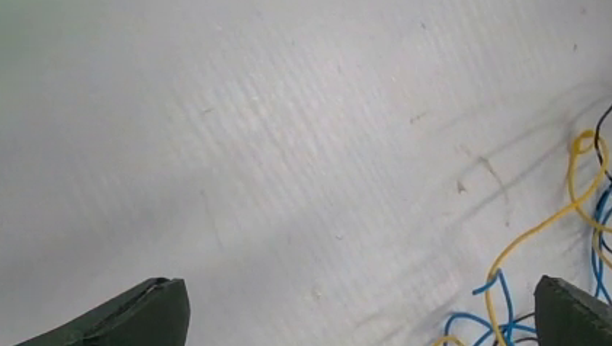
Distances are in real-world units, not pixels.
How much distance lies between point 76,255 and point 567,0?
0.766 feet

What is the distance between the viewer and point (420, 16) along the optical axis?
26.4cm

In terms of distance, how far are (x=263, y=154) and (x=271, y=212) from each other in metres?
0.023

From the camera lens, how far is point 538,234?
28.5cm

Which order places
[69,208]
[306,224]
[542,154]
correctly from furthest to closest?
[542,154], [306,224], [69,208]

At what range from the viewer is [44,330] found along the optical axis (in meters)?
0.232

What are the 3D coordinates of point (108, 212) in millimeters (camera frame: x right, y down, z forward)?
(-71, 15, 236)

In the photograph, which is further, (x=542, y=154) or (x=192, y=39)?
(x=542, y=154)

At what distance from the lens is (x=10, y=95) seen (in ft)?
0.741

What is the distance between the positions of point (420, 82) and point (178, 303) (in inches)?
6.23

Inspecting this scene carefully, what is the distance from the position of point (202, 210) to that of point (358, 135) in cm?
6.9

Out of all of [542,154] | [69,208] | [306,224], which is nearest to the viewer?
[69,208]

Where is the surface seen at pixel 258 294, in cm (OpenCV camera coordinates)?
(-1.9, 4.8, 25.2)

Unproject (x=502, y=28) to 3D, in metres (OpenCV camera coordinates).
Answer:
(0.086, -0.063, 0.275)

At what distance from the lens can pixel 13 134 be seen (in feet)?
0.744

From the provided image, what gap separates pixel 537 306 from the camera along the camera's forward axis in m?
0.143

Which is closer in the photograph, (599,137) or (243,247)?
(243,247)

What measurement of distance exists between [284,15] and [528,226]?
143 mm

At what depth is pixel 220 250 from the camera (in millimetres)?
247

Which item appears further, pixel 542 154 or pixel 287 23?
pixel 542 154

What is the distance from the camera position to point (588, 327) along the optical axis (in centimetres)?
10.9

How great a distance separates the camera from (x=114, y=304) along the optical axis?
4.89 inches

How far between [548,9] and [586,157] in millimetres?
71
